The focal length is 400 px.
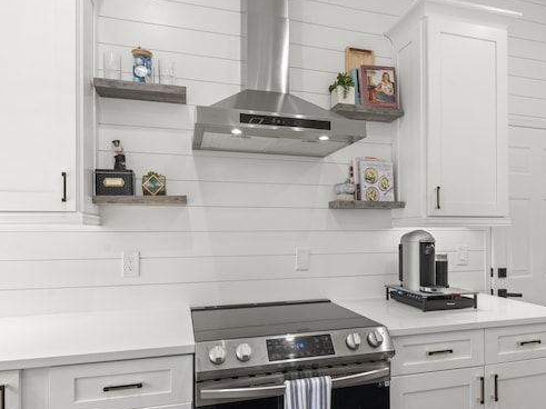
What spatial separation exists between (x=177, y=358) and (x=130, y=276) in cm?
73

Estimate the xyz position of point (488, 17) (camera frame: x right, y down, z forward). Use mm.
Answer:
(1250, -1083, 2307)

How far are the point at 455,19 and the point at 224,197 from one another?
166 cm

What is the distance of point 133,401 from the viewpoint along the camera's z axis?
1477mm

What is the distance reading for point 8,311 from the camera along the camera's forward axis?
1.95m

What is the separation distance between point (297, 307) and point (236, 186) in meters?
0.76

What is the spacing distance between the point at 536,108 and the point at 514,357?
75.8 inches

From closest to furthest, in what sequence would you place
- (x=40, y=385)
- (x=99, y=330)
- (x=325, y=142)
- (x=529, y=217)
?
(x=40, y=385), (x=99, y=330), (x=325, y=142), (x=529, y=217)

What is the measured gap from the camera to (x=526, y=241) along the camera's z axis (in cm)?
284

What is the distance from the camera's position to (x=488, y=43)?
2320 millimetres

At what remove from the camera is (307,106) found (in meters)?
1.93

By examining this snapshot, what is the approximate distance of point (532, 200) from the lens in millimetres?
2866

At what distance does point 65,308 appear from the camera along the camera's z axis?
202 centimetres

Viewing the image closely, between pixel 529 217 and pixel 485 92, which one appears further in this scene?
pixel 529 217

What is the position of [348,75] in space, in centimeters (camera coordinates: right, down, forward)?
(45, -78, 240)

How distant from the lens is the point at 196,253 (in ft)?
7.24

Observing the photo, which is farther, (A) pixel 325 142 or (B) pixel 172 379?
(A) pixel 325 142

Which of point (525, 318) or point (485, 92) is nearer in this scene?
point (525, 318)

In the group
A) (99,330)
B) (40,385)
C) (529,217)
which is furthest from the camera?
(529,217)

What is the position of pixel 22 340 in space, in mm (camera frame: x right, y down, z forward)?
(-984, 537, 1580)

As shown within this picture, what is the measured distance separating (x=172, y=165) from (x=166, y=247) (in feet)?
1.47

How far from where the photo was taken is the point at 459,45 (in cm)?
227

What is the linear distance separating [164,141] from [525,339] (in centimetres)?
213
